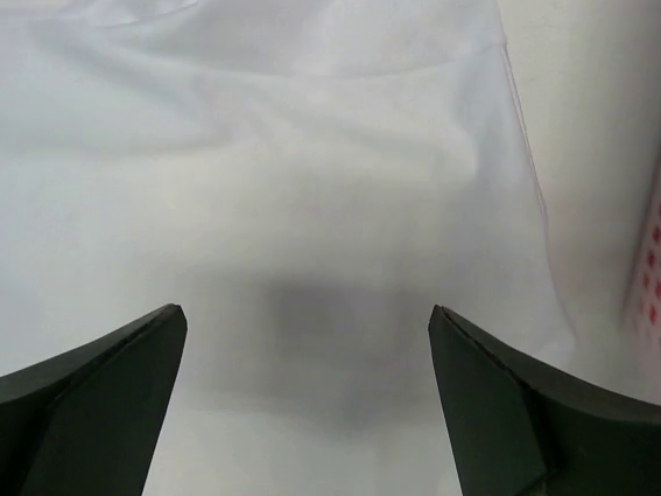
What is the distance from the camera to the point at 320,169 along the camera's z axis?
0.216 m

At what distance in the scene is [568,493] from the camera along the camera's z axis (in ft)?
0.217

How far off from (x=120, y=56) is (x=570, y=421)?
225mm

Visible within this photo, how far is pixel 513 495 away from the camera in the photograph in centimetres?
8.4

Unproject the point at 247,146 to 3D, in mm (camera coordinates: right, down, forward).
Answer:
(-39, -47, 215)

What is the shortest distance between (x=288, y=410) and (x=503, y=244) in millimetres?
137

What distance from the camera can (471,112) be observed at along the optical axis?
0.211 meters

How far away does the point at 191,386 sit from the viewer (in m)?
0.235

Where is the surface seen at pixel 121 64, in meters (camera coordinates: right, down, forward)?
(-0.096, -0.084, 0.210)

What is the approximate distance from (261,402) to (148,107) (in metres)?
0.155

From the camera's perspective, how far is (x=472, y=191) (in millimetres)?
217

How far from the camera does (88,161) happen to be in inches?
8.54

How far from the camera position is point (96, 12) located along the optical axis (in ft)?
0.676

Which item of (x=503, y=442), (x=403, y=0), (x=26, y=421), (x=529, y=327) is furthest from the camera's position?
(x=529, y=327)

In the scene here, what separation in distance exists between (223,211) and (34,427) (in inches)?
6.13

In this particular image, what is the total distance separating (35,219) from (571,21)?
0.266 metres

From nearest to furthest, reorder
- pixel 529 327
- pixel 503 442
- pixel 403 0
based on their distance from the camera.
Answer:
1. pixel 503 442
2. pixel 403 0
3. pixel 529 327

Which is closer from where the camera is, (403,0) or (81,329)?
(403,0)

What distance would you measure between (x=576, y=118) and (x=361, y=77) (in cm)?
10.0

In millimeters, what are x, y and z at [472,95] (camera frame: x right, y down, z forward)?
(64, -69, 210)

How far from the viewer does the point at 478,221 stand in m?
0.219

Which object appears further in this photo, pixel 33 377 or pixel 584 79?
pixel 584 79

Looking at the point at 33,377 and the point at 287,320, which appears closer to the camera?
the point at 33,377
